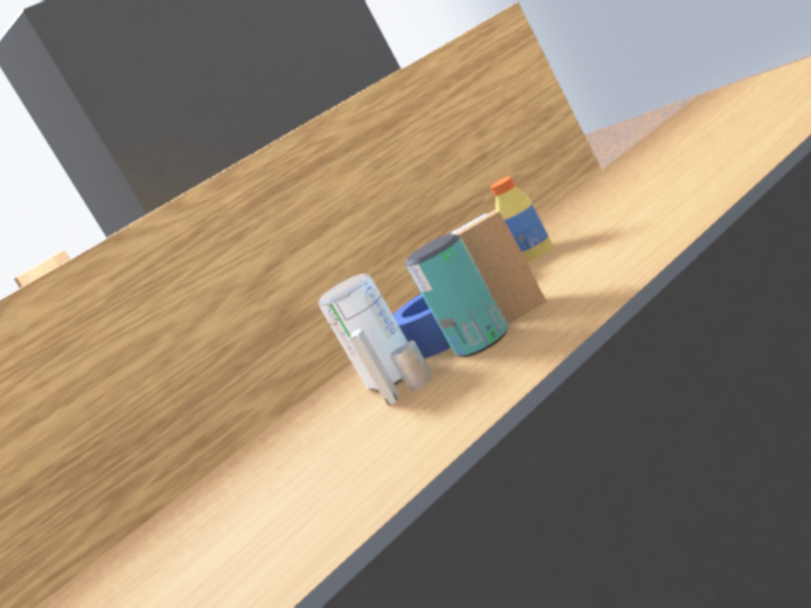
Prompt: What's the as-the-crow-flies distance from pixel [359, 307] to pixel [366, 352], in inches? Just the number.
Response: 2.7

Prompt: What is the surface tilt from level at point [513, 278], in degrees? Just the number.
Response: 90

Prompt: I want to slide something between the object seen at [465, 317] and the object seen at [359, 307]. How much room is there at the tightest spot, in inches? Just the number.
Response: 2.1

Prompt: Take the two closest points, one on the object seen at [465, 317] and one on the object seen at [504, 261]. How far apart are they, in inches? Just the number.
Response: 0.2

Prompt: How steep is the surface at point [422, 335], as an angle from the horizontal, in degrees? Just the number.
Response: 90

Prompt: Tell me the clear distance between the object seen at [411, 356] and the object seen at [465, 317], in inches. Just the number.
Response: 1.3

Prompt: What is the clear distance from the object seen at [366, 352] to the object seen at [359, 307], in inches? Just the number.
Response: 1.3

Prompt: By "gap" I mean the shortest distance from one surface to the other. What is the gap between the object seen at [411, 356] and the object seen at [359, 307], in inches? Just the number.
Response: 1.1

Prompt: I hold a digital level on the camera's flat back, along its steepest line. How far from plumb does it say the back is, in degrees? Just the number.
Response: 12

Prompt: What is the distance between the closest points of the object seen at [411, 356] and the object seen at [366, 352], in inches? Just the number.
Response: 0.4

